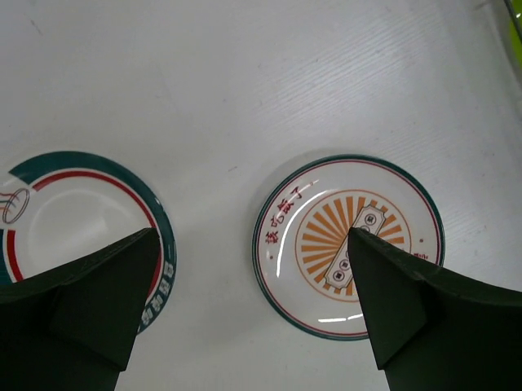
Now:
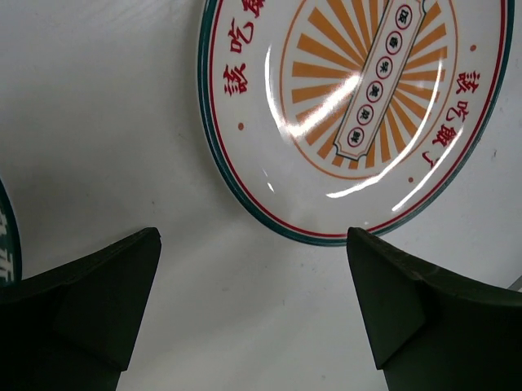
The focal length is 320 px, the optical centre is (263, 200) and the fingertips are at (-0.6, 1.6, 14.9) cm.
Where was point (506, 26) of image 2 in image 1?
[438, 230]
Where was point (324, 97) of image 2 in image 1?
[319, 252]
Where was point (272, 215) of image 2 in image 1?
[277, 302]
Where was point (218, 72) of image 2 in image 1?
[263, 233]
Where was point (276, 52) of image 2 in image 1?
[295, 228]
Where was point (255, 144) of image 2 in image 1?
[278, 266]
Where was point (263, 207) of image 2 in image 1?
[274, 297]
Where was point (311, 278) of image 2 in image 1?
[306, 357]
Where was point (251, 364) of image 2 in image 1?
out of view
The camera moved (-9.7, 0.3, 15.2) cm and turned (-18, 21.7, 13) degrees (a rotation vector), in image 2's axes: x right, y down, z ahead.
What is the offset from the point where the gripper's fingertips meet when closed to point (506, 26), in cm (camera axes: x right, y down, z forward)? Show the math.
Same point in image 1: (438, 230)
Lens distortion: small
Without the rotation = (438, 230) rotated by (18, -21.7, -13) degrees = (297, 106)
Shift in x = 297 − 506 = -209 px
Pixels from centre = 297 − 263 = 34 px
Depth = (focal length × move right − pixels from centre × move ahead) / shift = (320 × (-9.7) − 34 × 15.2) / (-209) = (-3104 − 516.8) / (-209) = -3620.8 / (-209) = 17.3 cm
Right of the camera ≈ 13.3 cm
Down from the camera ≈ -9.5 cm
Offset = (right, down, depth) − fingertips = (13.3, -9.5, 17.3) − (-0.6, 1.6, 14.9) = (13.9, -11.1, 2.4) cm
Is that point where the fingertips would close? no
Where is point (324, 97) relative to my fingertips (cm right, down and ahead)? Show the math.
Same point in image 1: (319, 252)
Lens distortion: small
Without the rotation = (319, 252) rotated by (18, -21.7, -13) degrees = (195, 150)
Shift in x = 195 − 324 = -129 px
Pixels from centre = 195 − 263 = -68 px
Depth = (focal length × move right − pixels from centre × move ahead) / shift = (320 × (-9.7) − (-68) × 15.2) / (-129) = (-3104 − (-1033.6)) / (-129) = -2070.4 / (-129) = 16.0 cm
Right of the camera = (x − centre x) × depth / focal length = (324 − 263) × 16.0 / 320 = 3.0 cm
Down from the camera = (y − centre y) × depth / focal length = (97 − 200) × 16.0 / 320 = -5.2 cm
Offset = (right, down, depth) − fingertips = (3.0, -5.2, 16.0) − (-0.6, 1.6, 14.9) = (3.6, -6.8, 1.1) cm
Is that point where the fingertips would close? no
